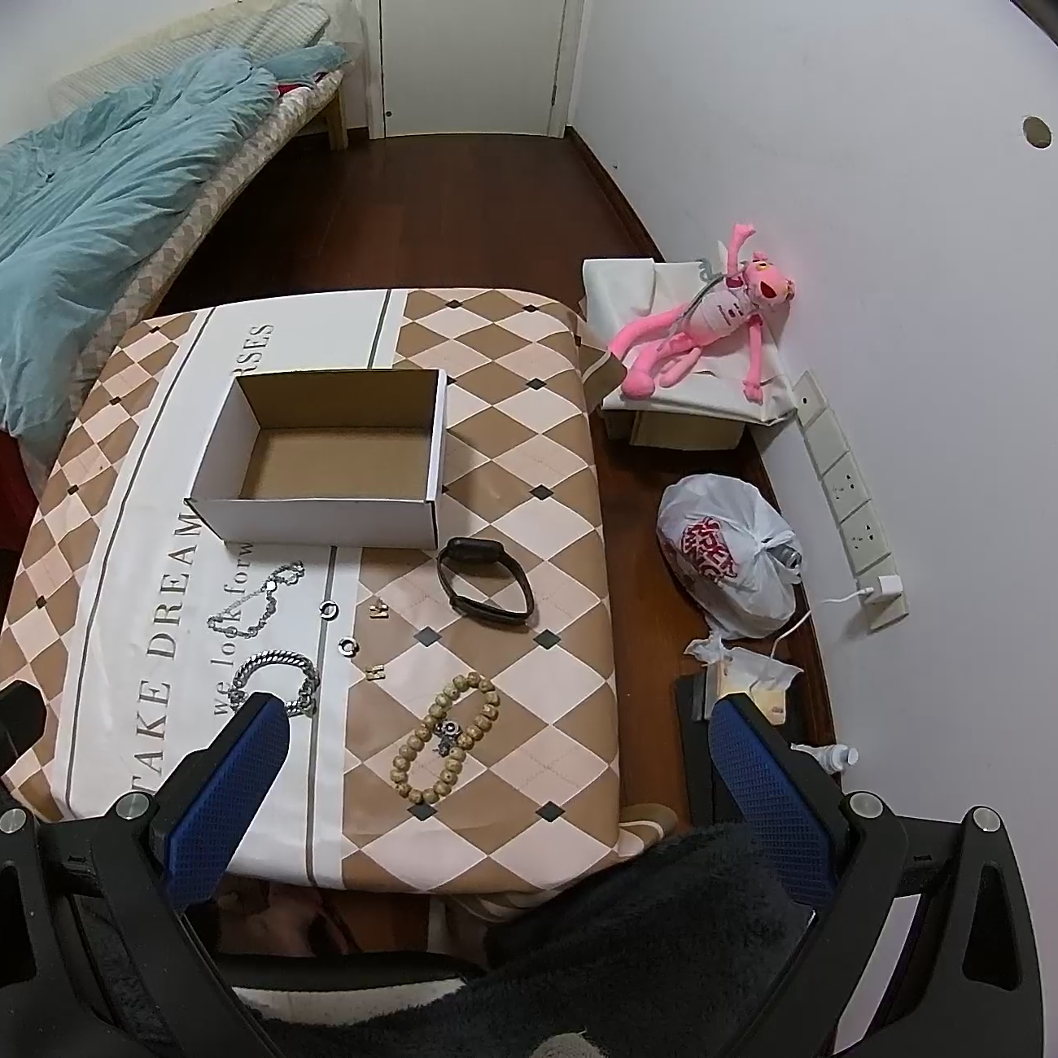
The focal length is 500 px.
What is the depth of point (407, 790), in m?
0.298
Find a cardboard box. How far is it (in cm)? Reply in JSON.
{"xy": [310, 456], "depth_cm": 40.0}
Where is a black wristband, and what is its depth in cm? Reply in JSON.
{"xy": [473, 553], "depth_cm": 35.0}
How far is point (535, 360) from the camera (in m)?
0.463
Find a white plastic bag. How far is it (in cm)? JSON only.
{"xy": [731, 548], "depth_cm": 68.1}
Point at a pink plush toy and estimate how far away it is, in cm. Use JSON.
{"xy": [736, 299], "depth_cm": 74.2}
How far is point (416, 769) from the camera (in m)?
0.305
